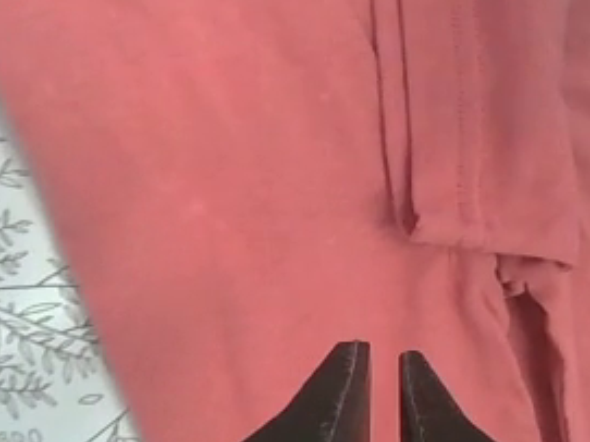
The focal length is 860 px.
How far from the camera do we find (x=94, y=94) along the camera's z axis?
0.226 metres

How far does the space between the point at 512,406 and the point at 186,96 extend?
0.467ft

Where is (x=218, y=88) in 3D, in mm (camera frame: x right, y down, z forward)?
(-20, -36, 237)

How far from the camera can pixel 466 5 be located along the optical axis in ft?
0.819

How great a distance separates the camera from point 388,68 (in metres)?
0.254

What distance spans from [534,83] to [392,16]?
4.6 centimetres

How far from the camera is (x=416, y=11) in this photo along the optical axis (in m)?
0.250

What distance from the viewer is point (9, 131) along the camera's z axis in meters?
0.224

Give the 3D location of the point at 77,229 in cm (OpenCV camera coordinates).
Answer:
(-5.6, 0.2, 22.9)

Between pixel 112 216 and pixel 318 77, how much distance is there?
0.070m

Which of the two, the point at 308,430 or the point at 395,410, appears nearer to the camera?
the point at 308,430

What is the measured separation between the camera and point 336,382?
12.2 centimetres

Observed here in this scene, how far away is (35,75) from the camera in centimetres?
22.1

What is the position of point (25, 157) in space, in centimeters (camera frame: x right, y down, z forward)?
(-6.8, -1.6, 22.6)

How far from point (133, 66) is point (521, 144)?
112mm

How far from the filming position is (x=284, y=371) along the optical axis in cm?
24.9

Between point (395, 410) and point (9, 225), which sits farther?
point (395, 410)

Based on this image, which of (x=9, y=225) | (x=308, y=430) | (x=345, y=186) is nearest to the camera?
(x=308, y=430)

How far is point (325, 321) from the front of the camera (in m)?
0.252

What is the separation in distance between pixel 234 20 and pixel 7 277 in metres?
0.090

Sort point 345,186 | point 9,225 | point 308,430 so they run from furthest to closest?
1. point 345,186
2. point 9,225
3. point 308,430

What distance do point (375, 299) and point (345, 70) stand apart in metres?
0.068
